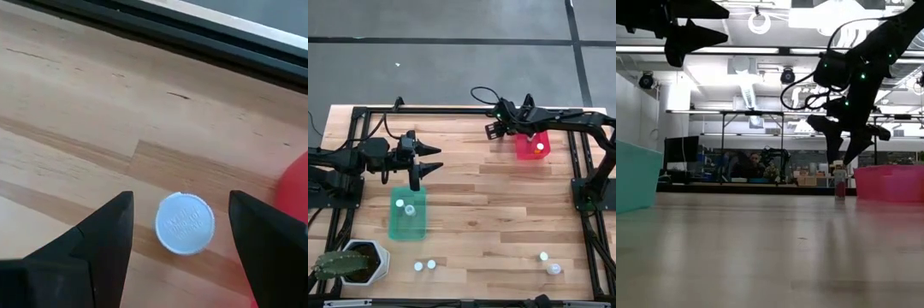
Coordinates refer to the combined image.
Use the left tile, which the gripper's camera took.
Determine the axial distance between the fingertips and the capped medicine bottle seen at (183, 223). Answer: Along the gripper's pointing direction, the capped medicine bottle seen at (183, 223) lies ahead of the fingertips by 0.006 m.
